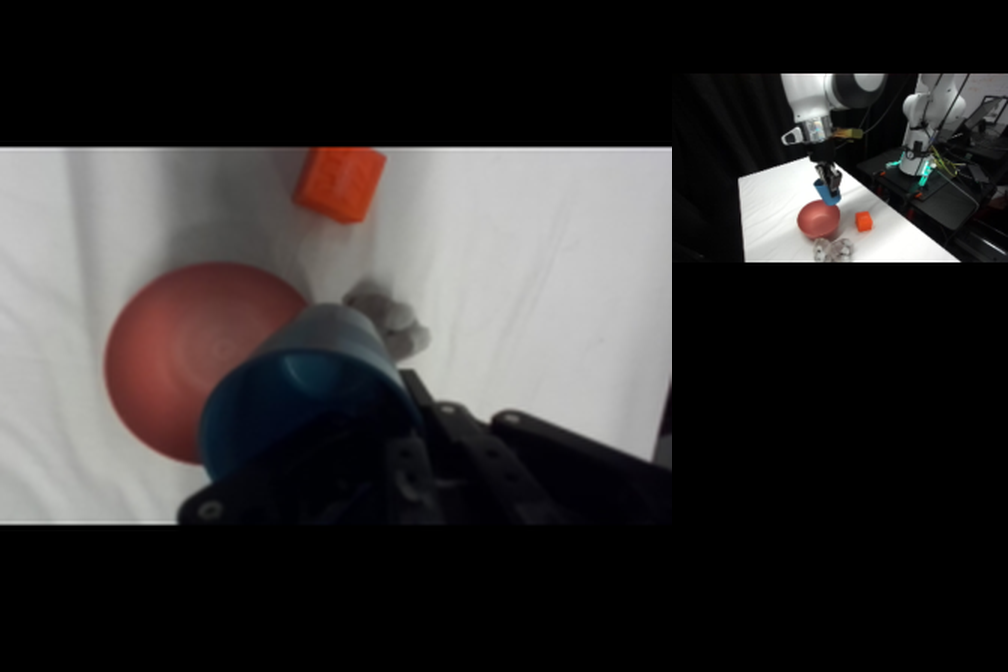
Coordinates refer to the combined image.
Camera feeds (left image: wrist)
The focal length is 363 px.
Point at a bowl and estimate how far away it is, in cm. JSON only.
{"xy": [178, 358], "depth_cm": 33.4}
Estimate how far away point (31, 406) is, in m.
0.320
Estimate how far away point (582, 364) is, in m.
0.487
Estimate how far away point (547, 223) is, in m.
0.414
